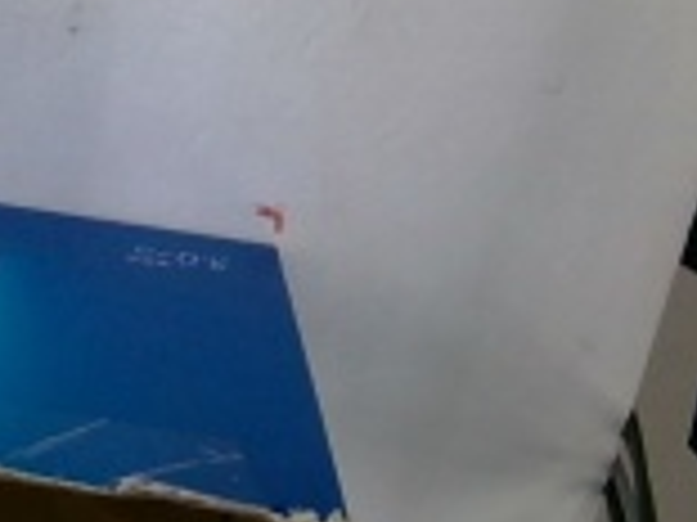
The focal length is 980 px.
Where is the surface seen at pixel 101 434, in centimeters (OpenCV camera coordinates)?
(-5.1, 3.6, 19.8)

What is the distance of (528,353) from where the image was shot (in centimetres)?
37.8

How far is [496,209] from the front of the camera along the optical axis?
356 millimetres

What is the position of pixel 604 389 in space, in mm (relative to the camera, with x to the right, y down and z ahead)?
(92, 47, 388)

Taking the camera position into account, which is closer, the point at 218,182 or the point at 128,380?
the point at 128,380

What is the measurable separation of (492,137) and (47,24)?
0.155m

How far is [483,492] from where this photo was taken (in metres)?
0.396

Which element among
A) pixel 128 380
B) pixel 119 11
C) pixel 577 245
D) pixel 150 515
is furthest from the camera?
pixel 577 245

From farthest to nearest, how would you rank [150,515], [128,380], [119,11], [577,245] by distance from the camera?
[577,245]
[150,515]
[119,11]
[128,380]

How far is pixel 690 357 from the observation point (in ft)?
3.790

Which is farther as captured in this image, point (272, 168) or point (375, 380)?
point (375, 380)

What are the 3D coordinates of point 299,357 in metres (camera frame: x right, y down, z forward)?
(-0.014, 0.025, 0.260)

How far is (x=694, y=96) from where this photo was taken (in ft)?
1.162

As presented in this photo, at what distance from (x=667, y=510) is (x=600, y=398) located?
0.910m

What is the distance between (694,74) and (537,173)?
0.059m

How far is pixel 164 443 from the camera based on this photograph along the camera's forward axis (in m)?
0.201

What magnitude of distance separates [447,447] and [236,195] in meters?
0.129

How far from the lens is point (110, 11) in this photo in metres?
0.309

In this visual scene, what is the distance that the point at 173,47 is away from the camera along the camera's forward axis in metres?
0.317

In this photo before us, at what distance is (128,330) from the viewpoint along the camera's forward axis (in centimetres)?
24.9

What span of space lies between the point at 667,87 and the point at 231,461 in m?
0.221

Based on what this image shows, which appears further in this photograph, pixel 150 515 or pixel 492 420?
pixel 492 420

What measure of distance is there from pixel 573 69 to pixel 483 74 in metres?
0.030
